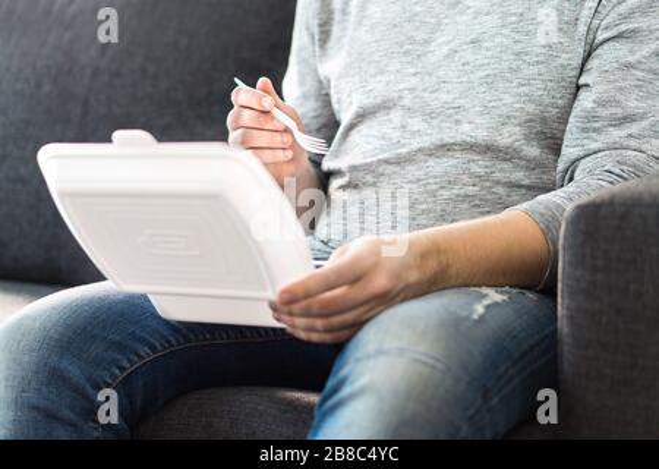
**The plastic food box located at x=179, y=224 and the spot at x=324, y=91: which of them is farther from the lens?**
spot at x=324, y=91

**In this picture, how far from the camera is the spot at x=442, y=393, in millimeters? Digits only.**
1233

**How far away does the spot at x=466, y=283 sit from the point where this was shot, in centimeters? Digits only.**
140.5

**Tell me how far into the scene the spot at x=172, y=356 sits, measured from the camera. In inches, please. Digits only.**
59.2

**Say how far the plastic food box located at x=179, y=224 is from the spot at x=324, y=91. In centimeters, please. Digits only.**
56.2

